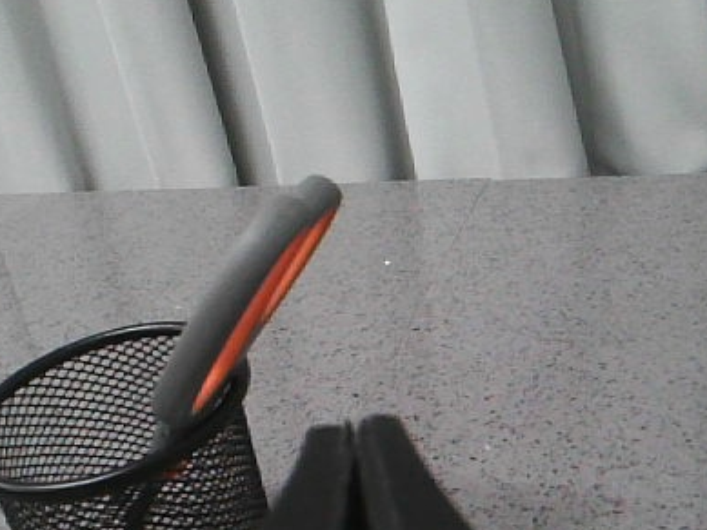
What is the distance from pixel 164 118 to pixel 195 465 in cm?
52.5

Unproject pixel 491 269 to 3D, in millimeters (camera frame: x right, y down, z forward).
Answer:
(82, 3, 525)

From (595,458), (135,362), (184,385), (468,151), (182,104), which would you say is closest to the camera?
(184,385)

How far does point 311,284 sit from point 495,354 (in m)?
0.15

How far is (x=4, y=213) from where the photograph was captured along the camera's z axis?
77.5 cm

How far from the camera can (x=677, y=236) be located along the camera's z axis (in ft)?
1.71

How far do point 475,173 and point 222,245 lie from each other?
0.20m

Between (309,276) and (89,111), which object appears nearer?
(309,276)

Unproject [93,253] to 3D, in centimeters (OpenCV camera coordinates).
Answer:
(-19.1, -0.9, 65.7)

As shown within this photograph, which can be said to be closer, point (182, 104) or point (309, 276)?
point (309, 276)

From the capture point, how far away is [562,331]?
0.45 meters

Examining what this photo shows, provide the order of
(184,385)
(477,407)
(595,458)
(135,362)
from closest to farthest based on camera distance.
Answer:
(184,385)
(135,362)
(595,458)
(477,407)

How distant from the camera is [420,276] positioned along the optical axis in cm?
53.3

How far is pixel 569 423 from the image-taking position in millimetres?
380

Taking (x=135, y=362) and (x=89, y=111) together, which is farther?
(x=89, y=111)

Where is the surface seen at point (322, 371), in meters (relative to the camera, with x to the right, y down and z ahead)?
(-0.016, 0.054, 0.454)

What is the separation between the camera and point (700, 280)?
47.1 cm

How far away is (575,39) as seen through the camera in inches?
25.31

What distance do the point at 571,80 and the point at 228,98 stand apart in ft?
0.91

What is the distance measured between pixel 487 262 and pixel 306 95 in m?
0.23

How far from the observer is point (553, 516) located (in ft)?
1.09

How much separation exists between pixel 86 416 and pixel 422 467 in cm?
24.4

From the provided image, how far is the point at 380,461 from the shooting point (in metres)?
0.10
